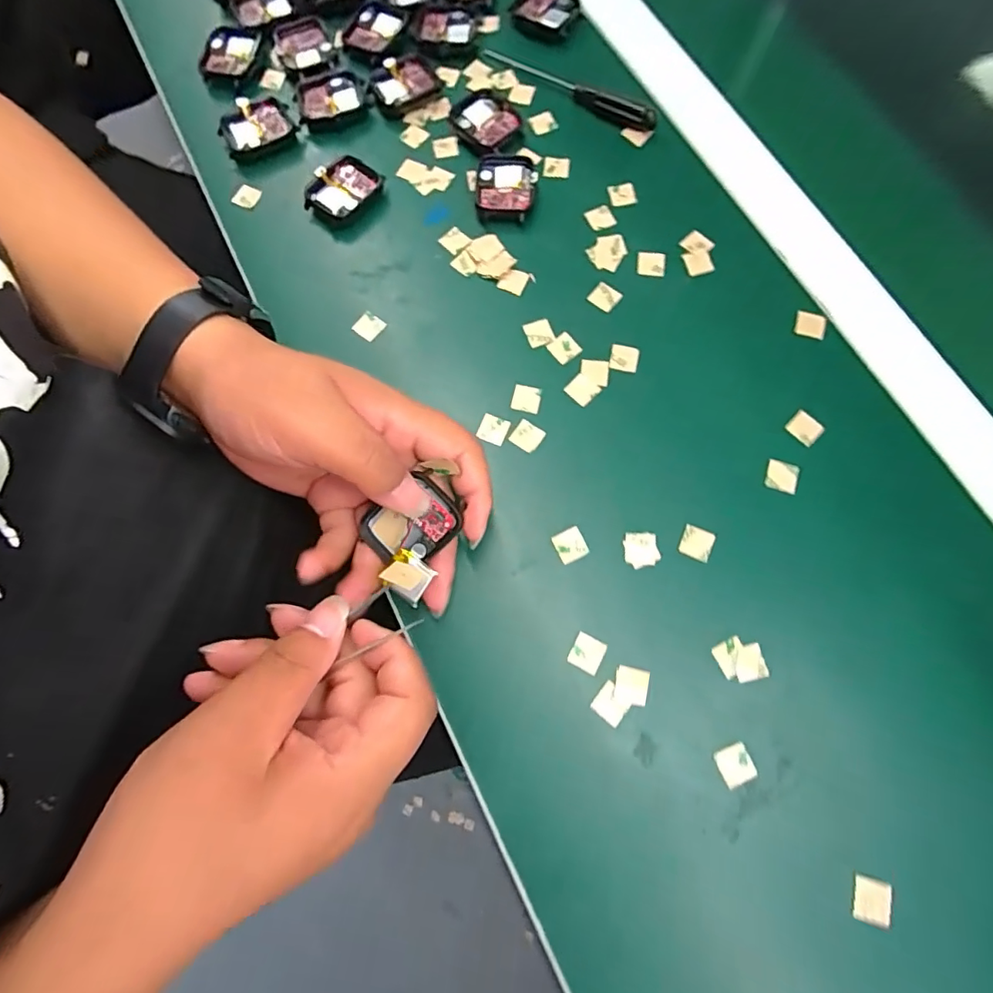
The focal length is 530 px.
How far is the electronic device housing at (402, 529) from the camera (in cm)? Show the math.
Edges: (367, 546), (452, 476)
Physical size parallel to the image plane ~ 5.2 cm
Size in pixels = sqrt((452 - 367)**2 + (546 - 476)**2) = 110 px
Depth = focal length * physical size / size in pixels = 530 * 5.2 / 110 = 25.1 cm
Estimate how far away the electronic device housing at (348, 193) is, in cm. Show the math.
Edges: (362, 161), (321, 219)
Physical size parallel to the image plane ~ 4.5 cm
Size in pixels = sqrt((362 - 321)**2 + (219 - 161)**2) = 71 px
Depth = focal length * physical size / size in pixels = 530 * 4.5 / 71 = 33.6 cm
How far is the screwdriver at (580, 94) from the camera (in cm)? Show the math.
Edges: (484, 56), (657, 119)
Physical size parallel to the image plane ~ 12.4 cm
Size in pixels = sqrt((657 - 484)**2 + (119 - 56)**2) = 184 px
Depth = focal length * physical size / size in pixels = 530 * 12.4 / 184 = 35.7 cm
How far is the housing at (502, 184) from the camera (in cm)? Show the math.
Edges: (506, 155), (506, 220)
Physical size parallel to the image plane ~ 4.1 cm
Size in pixels = 220 - 155 = 65 px
Depth = focal length * physical size / size in pixels = 530 * 4.1 / 65 = 33.4 cm
